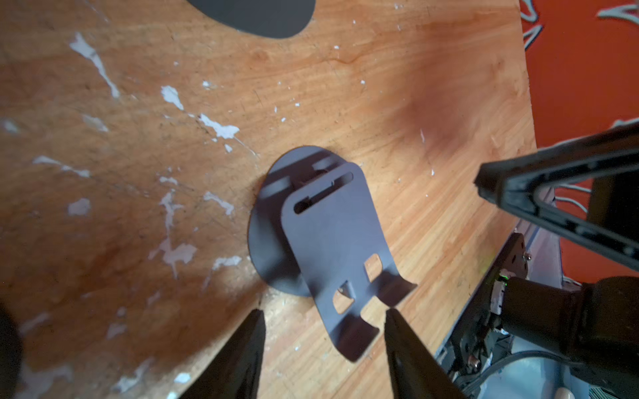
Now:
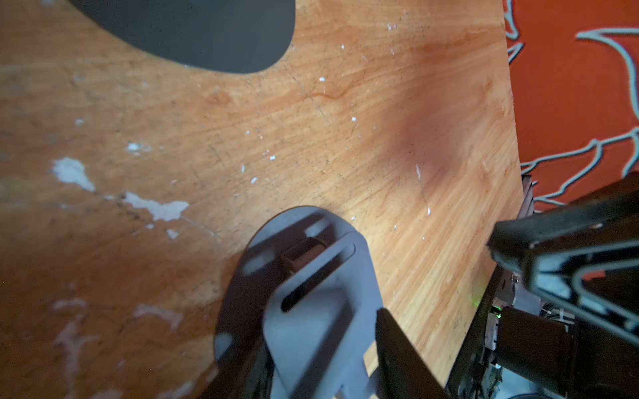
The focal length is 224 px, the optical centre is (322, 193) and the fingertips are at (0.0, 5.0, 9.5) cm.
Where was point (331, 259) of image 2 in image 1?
[333, 183]
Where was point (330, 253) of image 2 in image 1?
[331, 176]
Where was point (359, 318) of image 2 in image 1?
[357, 230]
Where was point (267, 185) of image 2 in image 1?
[292, 125]
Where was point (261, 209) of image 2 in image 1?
[288, 142]
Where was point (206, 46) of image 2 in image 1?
[250, 15]
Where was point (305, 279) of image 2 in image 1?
[312, 193]
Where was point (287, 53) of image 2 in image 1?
[309, 25]
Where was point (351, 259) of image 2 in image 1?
[350, 184]
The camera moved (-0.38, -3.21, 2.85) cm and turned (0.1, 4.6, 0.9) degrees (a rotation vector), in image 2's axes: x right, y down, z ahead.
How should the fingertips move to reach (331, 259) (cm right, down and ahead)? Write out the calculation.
In image 1: (333, 183)
Lens distortion: small
Without the rotation = (333, 183) rotated by (-0.1, -4.6, -0.9) degrees = (315, 183)
Shift in y = 183 - 259 = -76 px
Pixels from centre = 183 - 193 = -10 px
Depth = (focal length · move down - pixels from centre · move ahead) / shift = (224 · (-3.21) - (-10) · 2.85) / (-76) = (-719.04 - (-28.5)) / (-76) = -690.54 / (-76) = 9.1 cm
Right of the camera ≈ 0.4 cm
Down from the camera ≈ 2.5 cm
Offset = (right, down, depth) - fingertips = (0.4, 2.5, 9.1) - (0.0, 5.0, 9.5) = (0.4, -2.5, -0.4) cm
Between the fingers? no
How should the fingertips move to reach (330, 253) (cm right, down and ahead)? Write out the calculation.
In image 1: (331, 176)
Lens distortion: small, but non-square pixels can throw off triangulation
Depth ≈ 9.2 cm
Right of the camera ≈ 0.3 cm
Down from the camera ≈ 2.3 cm
Offset = (right, down, depth) - fingertips = (0.3, 2.3, 9.2) - (0.0, 5.0, 9.5) = (0.3, -2.7, -0.3) cm
Between the fingers? no
